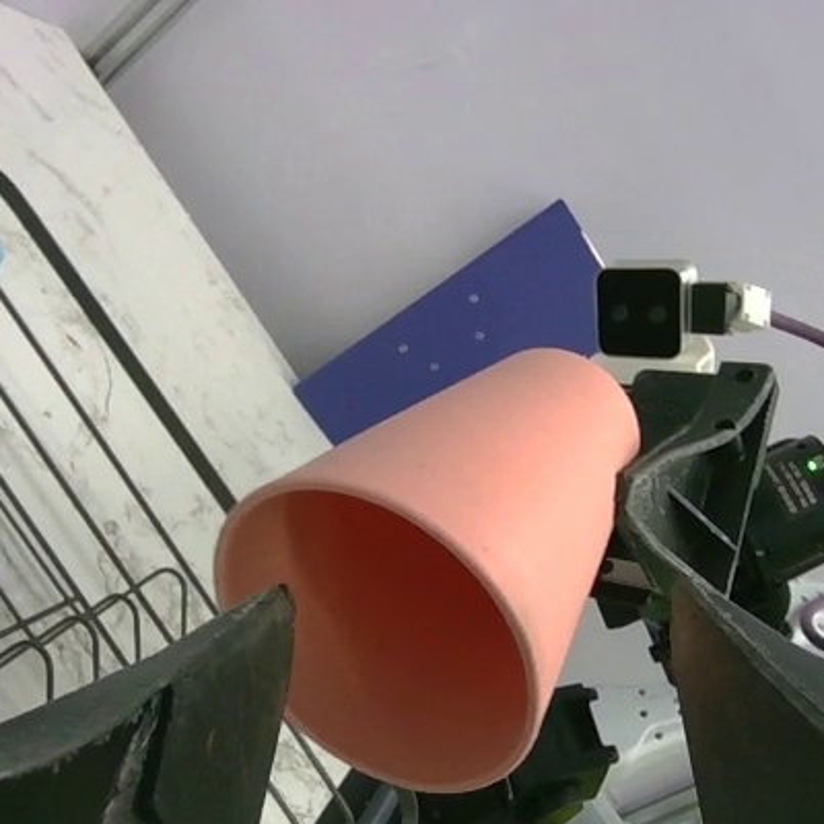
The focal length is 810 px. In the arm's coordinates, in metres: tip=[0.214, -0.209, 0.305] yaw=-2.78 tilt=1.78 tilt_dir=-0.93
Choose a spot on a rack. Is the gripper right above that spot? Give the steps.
Rack: pixel (25, 534)
Where the gripper would land: left of the image
Gap right in the image: about -0.037 m (measured in the arm's xy plane; from this camera angle, the point appears right of the landing spot)
Gap up in the image: about 0.252 m
Image right, in the arm's axes = (cos(yaw), sin(yaw)) = (cos(-2.78), sin(-2.78)) = (-0.935, -0.354)
Image up, in the arm's axes = (-sin(yaw), cos(yaw)) = (0.354, -0.935)
Move = gap right * image right + gap up * image up = -0.037 * (-0.935, -0.354) + 0.252 * (0.354, -0.935) = (0.124, -0.223) m
Goal = tip + move = (0.214, -0.209) + (0.124, -0.223) = (0.338, -0.432) m
Length of the move = sqrt(0.124^2 + (-0.223)^2) = 0.255 m
Lined up (within 0.02 m)? 0.255 >= 0.02, so no
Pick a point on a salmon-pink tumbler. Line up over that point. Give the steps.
Salmon-pink tumbler: pixel (419, 586)
Where the gripper would land: left of the image
Gap right in the image: about 0.030 m
Gap up in the image: about 0.074 m
Image right, in the arm's axes = (cos(yaw), sin(yaw)) = (cos(-2.78), sin(-2.78)) = (-0.935, -0.354)
Image up, in the arm's axes = (-sin(yaw), cos(yaw)) = (0.354, -0.935)
Move = gap right * image right + gap up * image up = 0.030 * (-0.935, -0.354) + 0.074 * (0.354, -0.935) = (-0.002, -0.080) m
Goal = tip + move = (0.214, -0.209) + (-0.002, -0.080) = (0.212, -0.289) m
Length of the move = sqrt((-0.002)^2 + (-0.080)^2) = 0.080 m
Lined up already (within 0.02 m)? 0.080 >= 0.02, so no
